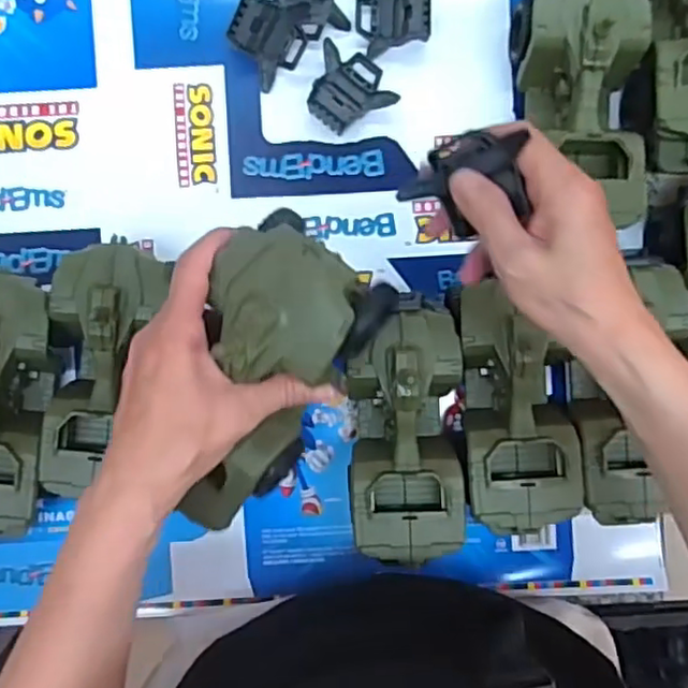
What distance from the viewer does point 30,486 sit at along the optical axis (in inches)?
18.15

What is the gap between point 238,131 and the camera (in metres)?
0.532

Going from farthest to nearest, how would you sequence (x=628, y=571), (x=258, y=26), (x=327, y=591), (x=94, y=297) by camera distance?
(x=628, y=571), (x=258, y=26), (x=94, y=297), (x=327, y=591)

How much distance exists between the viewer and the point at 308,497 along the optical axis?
0.531 meters

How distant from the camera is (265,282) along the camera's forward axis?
1.082 ft

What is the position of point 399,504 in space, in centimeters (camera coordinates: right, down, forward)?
(4.0, 11.8, 49.2)

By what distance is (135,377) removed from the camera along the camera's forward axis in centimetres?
33.9

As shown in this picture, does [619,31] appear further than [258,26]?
No

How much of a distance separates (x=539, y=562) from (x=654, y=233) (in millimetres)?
267

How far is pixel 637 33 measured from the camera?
0.471 metres

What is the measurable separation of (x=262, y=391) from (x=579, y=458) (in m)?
0.242

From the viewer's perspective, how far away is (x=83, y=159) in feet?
1.737

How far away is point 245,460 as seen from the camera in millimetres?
373

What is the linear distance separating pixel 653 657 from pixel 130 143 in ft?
3.325

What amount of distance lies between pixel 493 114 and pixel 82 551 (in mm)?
429

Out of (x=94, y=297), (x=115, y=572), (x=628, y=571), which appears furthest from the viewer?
(x=628, y=571)

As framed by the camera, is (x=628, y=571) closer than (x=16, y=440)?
No

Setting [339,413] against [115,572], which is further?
[339,413]

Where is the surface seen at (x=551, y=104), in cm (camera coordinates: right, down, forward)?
(15.0, -17.3, 51.1)

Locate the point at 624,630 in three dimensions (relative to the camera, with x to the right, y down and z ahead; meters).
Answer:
(0.430, 0.442, 1.040)

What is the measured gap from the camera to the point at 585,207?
32.6 cm

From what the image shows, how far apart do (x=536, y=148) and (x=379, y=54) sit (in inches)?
9.59

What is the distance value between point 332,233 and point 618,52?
0.231 metres
